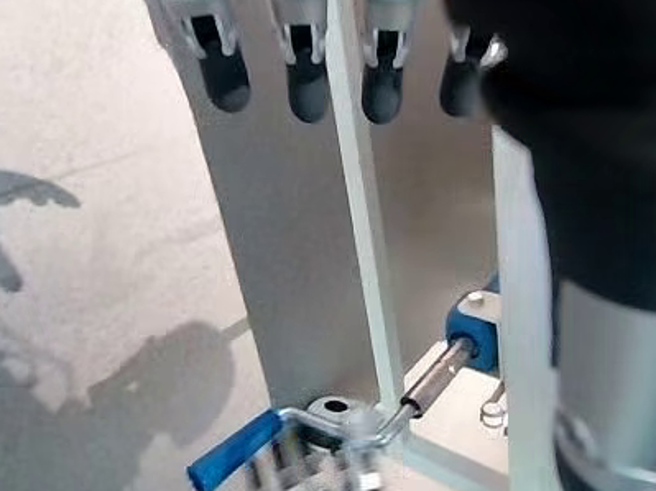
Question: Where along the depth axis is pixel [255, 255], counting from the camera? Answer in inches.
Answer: 29.3 inches, roughly.

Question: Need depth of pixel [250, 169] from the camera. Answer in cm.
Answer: Estimated at 71.3 centimeters.

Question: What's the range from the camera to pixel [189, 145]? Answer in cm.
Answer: Roughly 65.0 centimeters from the viewpoint.

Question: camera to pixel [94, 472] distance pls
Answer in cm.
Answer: Pixel [94, 472] sits about 62.6 centimeters away.

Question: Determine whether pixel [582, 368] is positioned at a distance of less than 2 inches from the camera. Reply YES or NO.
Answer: NO

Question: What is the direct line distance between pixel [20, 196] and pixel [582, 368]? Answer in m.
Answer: Roughly 0.583 meters.

